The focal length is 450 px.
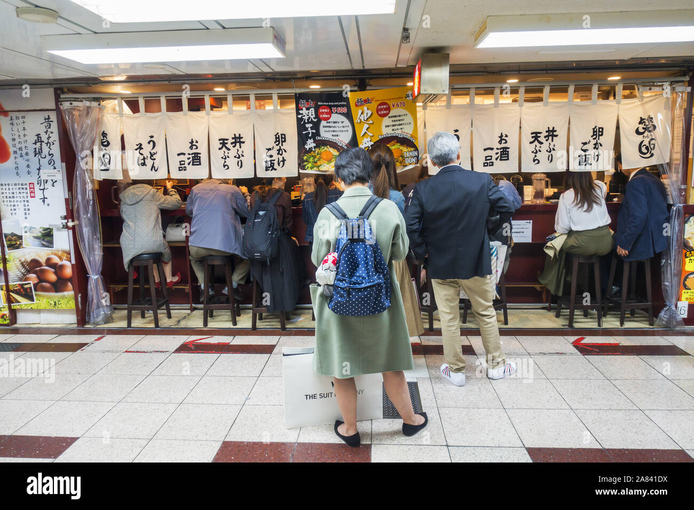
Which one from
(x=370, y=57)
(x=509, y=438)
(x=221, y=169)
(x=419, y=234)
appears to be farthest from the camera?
(x=221, y=169)

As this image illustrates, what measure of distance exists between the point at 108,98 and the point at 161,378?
12.8 ft

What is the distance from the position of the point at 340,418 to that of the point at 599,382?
244 cm

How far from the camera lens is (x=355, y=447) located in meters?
3.20

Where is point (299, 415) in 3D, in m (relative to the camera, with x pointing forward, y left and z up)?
(3.44, 0.36, -1.24)

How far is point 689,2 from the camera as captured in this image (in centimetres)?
368

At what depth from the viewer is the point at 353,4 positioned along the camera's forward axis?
10.9 feet

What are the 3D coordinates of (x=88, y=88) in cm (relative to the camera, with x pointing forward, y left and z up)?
(609, 351, 226)

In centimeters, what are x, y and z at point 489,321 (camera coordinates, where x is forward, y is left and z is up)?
(408, -130, -61)

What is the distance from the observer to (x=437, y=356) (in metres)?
4.81

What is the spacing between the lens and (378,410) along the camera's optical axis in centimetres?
354

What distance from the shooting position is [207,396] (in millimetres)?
4023

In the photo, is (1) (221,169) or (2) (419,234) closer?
(2) (419,234)

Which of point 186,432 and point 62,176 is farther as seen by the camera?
point 62,176

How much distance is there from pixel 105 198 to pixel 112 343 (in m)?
2.42

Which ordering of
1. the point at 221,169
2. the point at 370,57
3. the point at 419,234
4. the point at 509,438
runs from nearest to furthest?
the point at 509,438 < the point at 419,234 < the point at 370,57 < the point at 221,169

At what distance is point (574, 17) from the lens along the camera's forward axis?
3.94 metres

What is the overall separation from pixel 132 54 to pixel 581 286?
6.22 meters

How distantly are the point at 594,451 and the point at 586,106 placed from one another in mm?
4253

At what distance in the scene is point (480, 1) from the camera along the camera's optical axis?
3521 millimetres

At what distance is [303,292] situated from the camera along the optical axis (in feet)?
21.7

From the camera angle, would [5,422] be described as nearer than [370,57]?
Yes

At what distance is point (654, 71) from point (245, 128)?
5.31 metres
